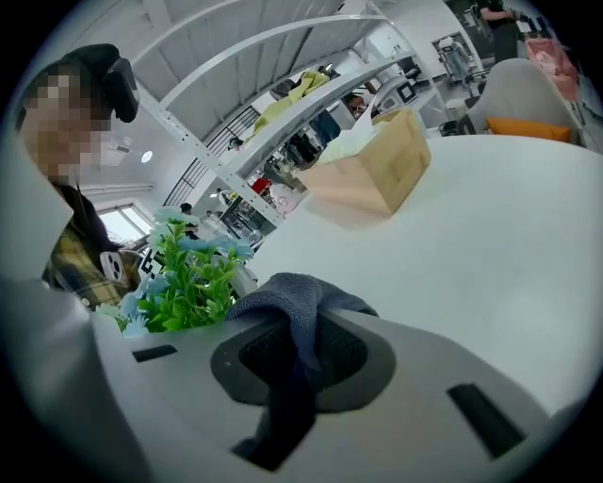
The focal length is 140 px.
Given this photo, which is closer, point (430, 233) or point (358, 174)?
point (430, 233)

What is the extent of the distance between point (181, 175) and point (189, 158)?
0.812 metres

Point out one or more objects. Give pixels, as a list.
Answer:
- grey cloth [298,303]

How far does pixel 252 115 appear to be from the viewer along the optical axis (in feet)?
17.183

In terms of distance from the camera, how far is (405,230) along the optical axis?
0.416 feet

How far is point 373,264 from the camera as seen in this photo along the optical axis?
0.434 ft

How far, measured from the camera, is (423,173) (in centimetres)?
14.4

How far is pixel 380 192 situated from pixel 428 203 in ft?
0.181

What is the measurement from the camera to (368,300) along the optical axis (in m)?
0.113

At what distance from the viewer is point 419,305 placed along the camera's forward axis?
81 mm

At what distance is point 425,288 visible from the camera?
0.277ft

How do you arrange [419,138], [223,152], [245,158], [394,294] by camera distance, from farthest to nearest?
[223,152]
[245,158]
[419,138]
[394,294]

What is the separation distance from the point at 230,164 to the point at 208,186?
674.8 cm

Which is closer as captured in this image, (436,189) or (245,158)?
(436,189)

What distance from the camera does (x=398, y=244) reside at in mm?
124

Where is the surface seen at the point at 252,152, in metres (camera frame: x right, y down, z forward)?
(-0.201, -0.320, 0.471)

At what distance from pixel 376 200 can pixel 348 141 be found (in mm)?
97

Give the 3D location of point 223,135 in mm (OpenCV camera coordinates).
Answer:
(-3701, -4571, 5042)
